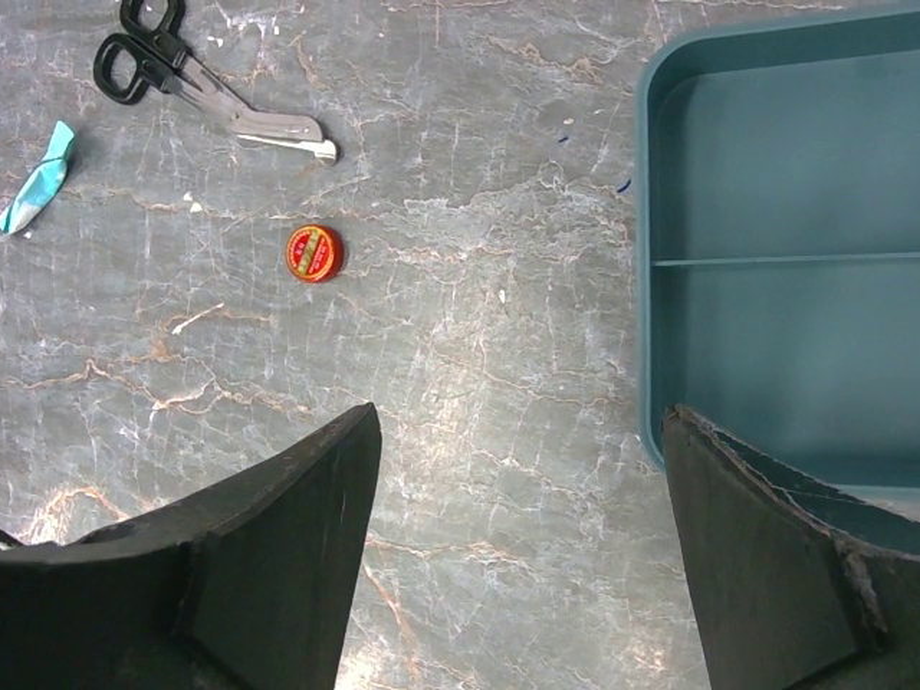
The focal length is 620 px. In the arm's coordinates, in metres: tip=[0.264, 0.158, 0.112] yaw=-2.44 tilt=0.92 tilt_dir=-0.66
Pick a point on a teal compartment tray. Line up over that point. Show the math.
Teal compartment tray: pixel (890, 150)
Where the gripper would land: (591, 388)
Offset right in the picture ≈ 0.108 m
Offset up in the picture ≈ 0.086 m
Picture right, in the arm's axes = (cos(yaw), sin(yaw)) = (cos(-2.44), sin(-2.44)) = (-0.764, -0.645)
Picture up, in the arm's axes = (-sin(yaw), cos(yaw)) = (0.645, -0.764)
Move = offset right * picture right + offset up * picture up = 0.108 * (-0.764, -0.645) + 0.086 * (0.645, -0.764) = (-0.027, -0.135) m
Goal = tip + move = (0.264, 0.158) + (-0.027, -0.135) = (0.237, 0.023) m
Distance to move = sqrt((-0.027)^2 + (-0.135)^2) = 0.138 m
Lined up to begin with (within 0.02 m)? 0.138 >= 0.02, so no
